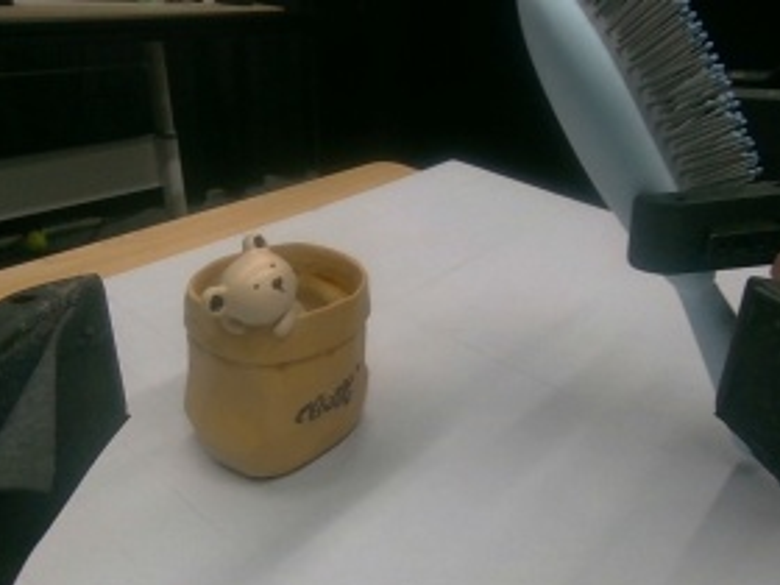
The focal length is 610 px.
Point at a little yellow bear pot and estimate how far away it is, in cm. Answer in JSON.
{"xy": [277, 360], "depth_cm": 23.2}
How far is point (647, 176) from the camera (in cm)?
17.1
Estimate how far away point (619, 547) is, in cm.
24.4
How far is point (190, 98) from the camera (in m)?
1.954
